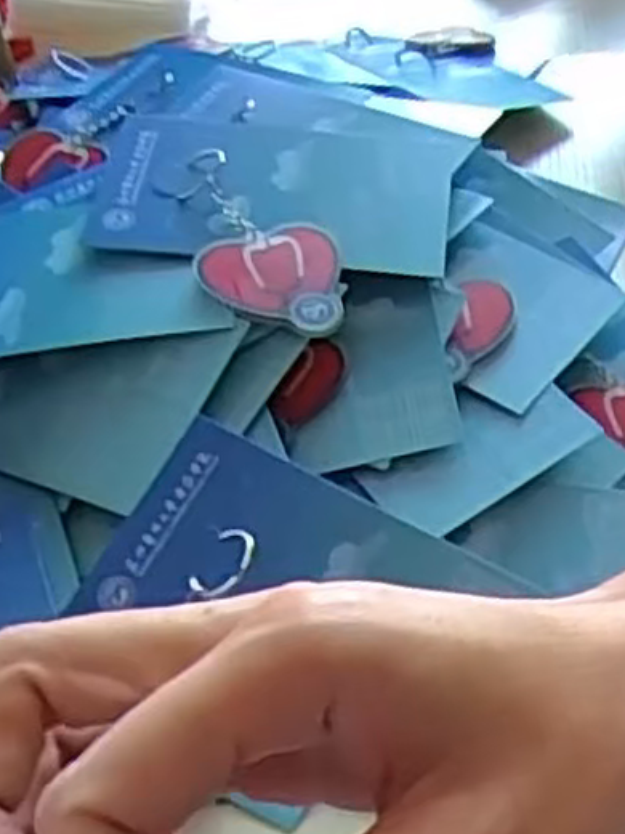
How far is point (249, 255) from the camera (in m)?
0.430
